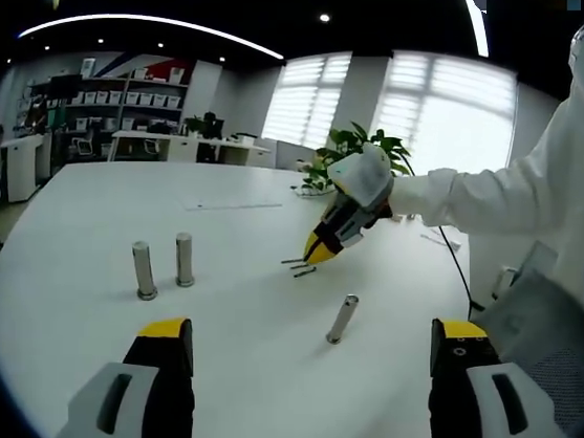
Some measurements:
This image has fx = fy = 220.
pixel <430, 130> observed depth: 201 cm.
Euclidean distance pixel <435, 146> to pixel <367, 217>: 239 cm.
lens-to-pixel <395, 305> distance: 31 cm.
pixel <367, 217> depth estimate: 30 cm.
